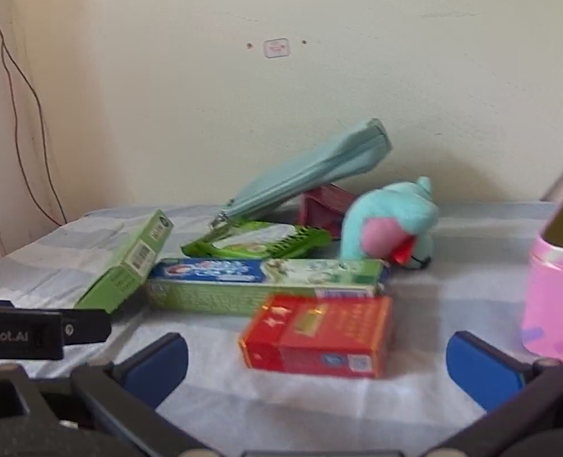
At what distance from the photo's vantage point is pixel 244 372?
24.5 centimetres

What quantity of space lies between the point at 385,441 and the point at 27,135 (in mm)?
841

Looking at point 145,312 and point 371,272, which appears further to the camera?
point 145,312

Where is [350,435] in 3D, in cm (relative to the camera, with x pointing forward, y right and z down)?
(18.4, 3.2, 10.1)

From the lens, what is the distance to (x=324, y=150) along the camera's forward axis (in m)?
0.42

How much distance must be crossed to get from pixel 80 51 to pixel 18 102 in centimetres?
19.8

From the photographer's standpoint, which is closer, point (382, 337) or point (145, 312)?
point (382, 337)

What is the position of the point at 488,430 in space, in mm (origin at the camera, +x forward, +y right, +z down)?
(59, 35, 35)

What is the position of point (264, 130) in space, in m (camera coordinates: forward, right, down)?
(0.550, -0.024, -0.132)

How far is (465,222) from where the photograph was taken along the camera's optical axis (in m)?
0.40

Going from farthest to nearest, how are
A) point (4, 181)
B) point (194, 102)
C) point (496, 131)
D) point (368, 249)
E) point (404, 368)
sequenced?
point (4, 181)
point (194, 102)
point (496, 131)
point (368, 249)
point (404, 368)

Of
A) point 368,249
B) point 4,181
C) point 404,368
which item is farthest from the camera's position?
point 4,181

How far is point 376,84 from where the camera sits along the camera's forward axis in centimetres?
47.2

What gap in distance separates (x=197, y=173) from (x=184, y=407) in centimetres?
44.2

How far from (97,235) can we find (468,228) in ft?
1.60

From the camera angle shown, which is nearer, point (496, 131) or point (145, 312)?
point (145, 312)

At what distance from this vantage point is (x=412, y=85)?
455 millimetres

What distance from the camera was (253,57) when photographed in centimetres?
51.5

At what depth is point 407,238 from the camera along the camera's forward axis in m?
0.30

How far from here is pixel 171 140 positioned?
2.008ft

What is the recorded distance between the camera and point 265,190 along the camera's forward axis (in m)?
0.44

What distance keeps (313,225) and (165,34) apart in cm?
37.3

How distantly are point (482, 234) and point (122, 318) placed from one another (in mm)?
338
